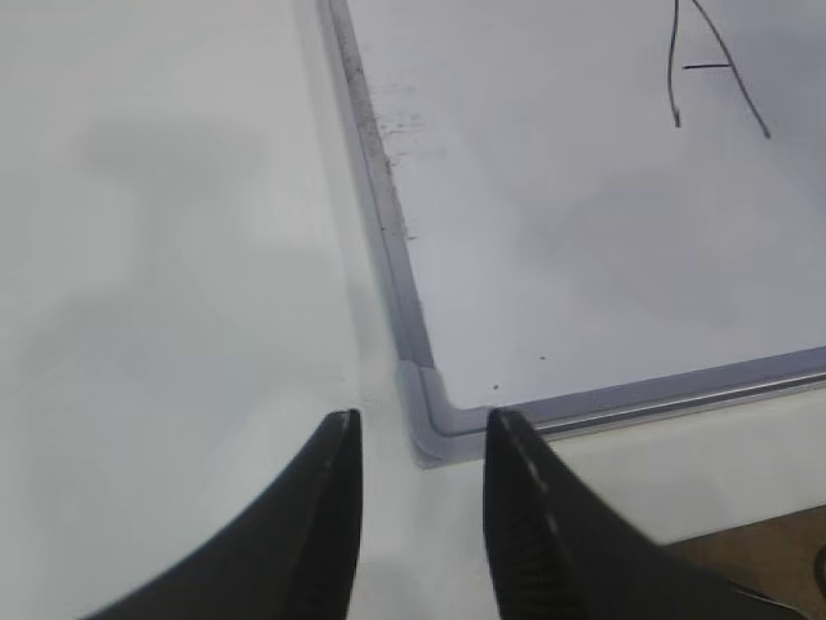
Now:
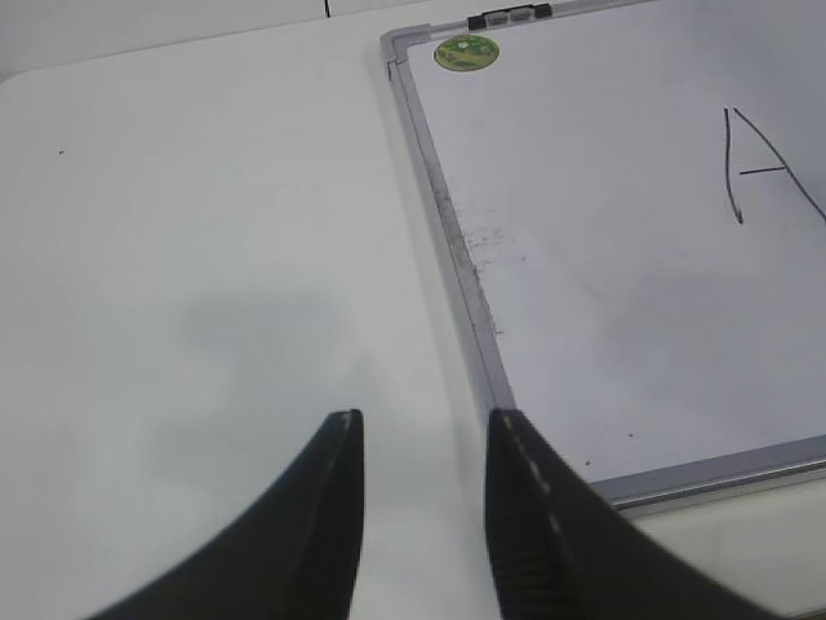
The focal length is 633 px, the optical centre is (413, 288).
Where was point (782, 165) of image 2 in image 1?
[728, 63]
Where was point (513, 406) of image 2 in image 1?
[422, 323]
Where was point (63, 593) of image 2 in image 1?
out of view
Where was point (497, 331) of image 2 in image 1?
[409, 236]
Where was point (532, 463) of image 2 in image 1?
on the gripper
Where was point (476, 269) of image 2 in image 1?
[389, 161]
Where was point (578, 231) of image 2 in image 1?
[506, 123]
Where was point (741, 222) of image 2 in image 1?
[678, 125]
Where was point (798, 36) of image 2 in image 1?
out of view
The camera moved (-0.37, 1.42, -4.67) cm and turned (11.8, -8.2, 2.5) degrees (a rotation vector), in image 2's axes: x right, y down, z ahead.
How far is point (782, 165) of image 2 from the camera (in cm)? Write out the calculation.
In image 1: (728, 63)
Lens distortion: small
Without the rotation = (728, 63) rotated by (-11.8, 8.2, -2.5) degrees = (821, 174)
Parallax in x = 821 - 782 = 39 px
Pixels from centre = 821 - 413 = 408 px
Depth = (focal length * move right - pixels from centre * move ahead) / parallax = (633 * (-0.37) - 408 * (-4.67)) / 39 = (-234.21 - (-1905.36)) / 39 = 1671.15 / 39 = 42.9 cm
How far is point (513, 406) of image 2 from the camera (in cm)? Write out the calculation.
In image 1: (422, 323)
Lens distortion: small
Without the rotation = (422, 323) rotated by (-11.8, 8.2, -2.5) degrees = (520, 456)
Parallax in y = 456 - 406 = 50 px
Pixels from centre = 456 - 288 = 168 px
Depth = (focal length * move down - pixels from centre * move ahead) / parallax = (633 * 1.42 - 168 * (-4.67)) / 50 = (898.86 - (-784.56)) / 50 = 1683.42 / 50 = 33.7 cm
